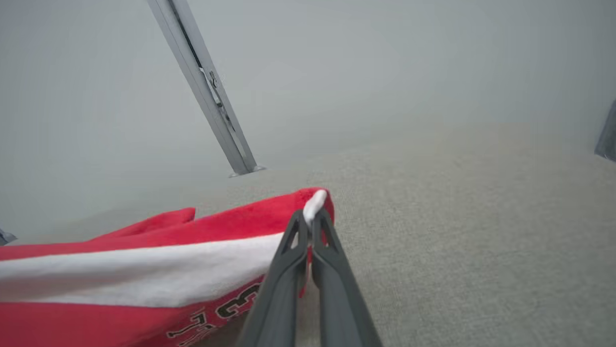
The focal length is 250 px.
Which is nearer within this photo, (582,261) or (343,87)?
(582,261)

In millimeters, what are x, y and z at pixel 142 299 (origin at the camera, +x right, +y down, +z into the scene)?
(-91, 69, 128)

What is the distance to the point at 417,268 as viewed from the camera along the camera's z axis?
0.177m

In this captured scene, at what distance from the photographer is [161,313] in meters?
0.125

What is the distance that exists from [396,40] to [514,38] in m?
0.262

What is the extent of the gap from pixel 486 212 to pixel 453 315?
0.105 m

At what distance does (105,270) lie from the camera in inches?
5.06

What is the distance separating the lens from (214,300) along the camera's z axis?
5.07 inches

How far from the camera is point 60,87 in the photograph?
59.1cm

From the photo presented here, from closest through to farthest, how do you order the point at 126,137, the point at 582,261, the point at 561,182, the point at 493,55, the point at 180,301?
1. the point at 180,301
2. the point at 582,261
3. the point at 561,182
4. the point at 493,55
5. the point at 126,137

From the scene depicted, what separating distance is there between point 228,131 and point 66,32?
15.76 inches

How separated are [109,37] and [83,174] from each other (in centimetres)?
42.0

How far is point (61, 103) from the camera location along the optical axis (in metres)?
0.610

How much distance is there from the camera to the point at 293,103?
2.075 ft

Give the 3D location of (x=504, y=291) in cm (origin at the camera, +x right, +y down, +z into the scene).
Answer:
(12.7, 7.6, 15.0)

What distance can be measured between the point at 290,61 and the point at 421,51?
29.6 centimetres

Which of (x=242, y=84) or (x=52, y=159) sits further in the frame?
(x=52, y=159)

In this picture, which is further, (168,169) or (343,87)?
(168,169)

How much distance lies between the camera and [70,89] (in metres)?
0.594

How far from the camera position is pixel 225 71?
59.4cm

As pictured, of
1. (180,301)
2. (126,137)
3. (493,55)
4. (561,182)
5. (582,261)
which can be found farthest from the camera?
(126,137)

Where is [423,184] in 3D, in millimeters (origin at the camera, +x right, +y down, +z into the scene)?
(121, 12, 258)

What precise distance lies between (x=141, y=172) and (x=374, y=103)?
682mm
